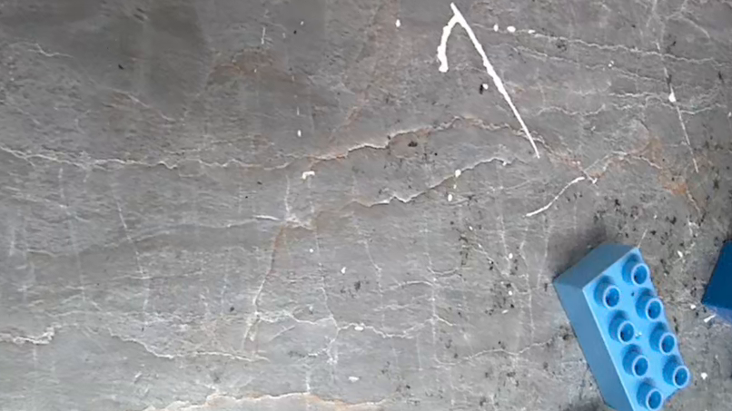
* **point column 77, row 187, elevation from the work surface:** 0 mm
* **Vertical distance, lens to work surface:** 218 mm
